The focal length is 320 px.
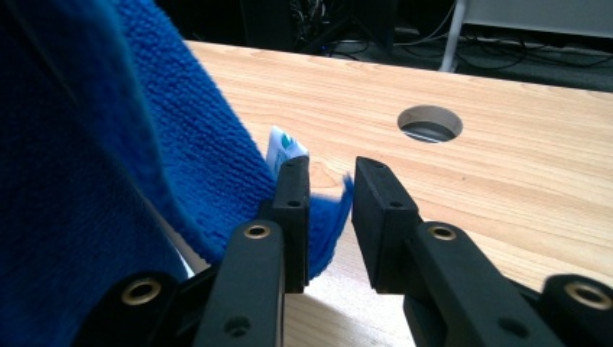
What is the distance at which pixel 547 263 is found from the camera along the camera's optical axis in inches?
6.41

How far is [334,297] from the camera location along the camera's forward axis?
16.3cm

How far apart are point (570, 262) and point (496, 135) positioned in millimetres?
104

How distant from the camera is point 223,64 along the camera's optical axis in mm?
367

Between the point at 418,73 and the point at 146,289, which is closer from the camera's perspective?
the point at 146,289

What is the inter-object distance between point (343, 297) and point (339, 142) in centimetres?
12.3

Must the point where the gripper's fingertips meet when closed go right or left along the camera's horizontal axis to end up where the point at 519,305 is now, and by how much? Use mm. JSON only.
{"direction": "right", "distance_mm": 26}

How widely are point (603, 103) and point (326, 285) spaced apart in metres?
0.265

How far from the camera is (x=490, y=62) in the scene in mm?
1516

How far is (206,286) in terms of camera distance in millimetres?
65

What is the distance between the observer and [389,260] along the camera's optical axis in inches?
3.12

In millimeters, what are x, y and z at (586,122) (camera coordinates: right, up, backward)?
(211, 38, -234)

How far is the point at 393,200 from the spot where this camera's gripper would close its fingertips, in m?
0.037

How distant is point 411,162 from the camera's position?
0.224m

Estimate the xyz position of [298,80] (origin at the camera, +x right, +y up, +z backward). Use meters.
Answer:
(-0.008, 0.095, -0.322)

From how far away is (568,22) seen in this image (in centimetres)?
113.2

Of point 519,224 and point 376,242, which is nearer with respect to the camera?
point 376,242

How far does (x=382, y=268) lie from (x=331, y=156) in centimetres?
16.1

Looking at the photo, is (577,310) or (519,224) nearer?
(577,310)

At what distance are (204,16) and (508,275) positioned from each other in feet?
4.941

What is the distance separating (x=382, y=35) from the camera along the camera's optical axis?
1440mm

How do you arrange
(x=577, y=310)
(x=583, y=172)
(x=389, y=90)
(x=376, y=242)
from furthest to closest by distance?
1. (x=389, y=90)
2. (x=583, y=172)
3. (x=376, y=242)
4. (x=577, y=310)

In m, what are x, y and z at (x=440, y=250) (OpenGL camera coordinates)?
(0.028, -0.016, -0.064)

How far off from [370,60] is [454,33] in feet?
1.482

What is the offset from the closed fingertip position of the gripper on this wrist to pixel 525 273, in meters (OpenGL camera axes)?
(0.104, -0.045, -0.048)

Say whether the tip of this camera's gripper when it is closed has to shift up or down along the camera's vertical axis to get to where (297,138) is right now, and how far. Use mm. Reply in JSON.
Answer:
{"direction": "up", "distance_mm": 35}

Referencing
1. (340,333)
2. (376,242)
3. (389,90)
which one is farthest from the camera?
(389,90)
